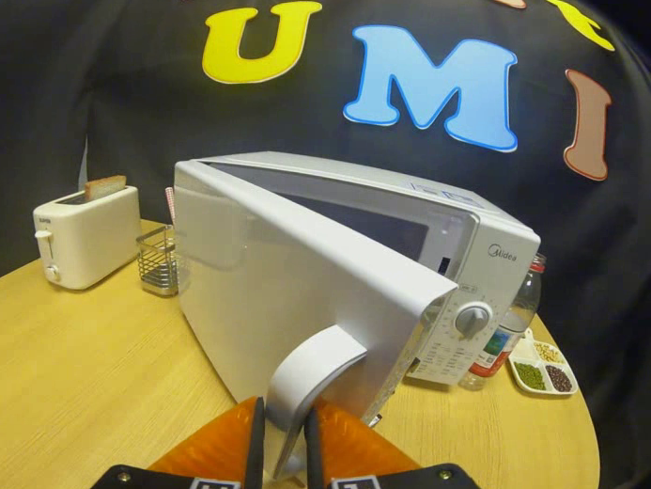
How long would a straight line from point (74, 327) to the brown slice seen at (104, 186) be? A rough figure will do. About 30 centimetres
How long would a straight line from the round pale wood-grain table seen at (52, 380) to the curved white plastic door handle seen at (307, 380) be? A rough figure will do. About 36 centimetres
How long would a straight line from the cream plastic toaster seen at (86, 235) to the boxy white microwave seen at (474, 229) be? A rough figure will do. About 55 centimetres
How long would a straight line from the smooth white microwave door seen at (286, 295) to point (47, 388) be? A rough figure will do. About 35 centimetres
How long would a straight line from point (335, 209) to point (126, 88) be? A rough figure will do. About 85 centimetres
